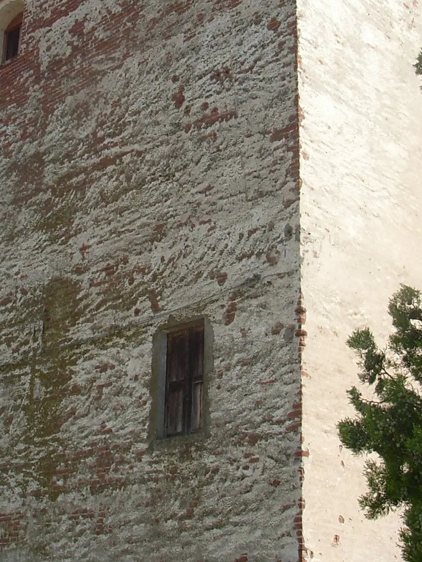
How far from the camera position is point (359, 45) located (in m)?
10.8

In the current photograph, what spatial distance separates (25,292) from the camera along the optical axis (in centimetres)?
1205

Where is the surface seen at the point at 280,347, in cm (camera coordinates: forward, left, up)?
(881, -63, -60)

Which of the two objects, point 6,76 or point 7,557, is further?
point 6,76

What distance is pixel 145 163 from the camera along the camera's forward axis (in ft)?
36.1

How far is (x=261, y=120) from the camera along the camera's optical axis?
9.83m

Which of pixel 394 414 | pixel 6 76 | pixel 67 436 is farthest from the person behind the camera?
pixel 6 76

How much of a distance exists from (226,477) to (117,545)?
1588 mm

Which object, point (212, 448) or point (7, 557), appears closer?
point (212, 448)

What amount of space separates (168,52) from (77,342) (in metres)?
3.56

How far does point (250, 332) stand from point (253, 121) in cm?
227

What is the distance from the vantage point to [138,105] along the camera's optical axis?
11420mm

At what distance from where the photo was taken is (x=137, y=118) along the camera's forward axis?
11358mm

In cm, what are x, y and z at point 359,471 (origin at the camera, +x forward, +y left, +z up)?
(885, -135, -173)

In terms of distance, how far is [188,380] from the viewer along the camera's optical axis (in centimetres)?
970

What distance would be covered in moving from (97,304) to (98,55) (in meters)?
3.45

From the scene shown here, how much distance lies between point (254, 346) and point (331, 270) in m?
1.07

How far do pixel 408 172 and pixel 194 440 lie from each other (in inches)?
161

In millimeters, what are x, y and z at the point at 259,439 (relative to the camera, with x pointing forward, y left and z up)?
(8703, -435, -1412)

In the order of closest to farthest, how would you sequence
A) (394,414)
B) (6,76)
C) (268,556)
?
(394,414) → (268,556) → (6,76)

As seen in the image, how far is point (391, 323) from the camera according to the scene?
1003cm

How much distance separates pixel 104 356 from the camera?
34.8 feet
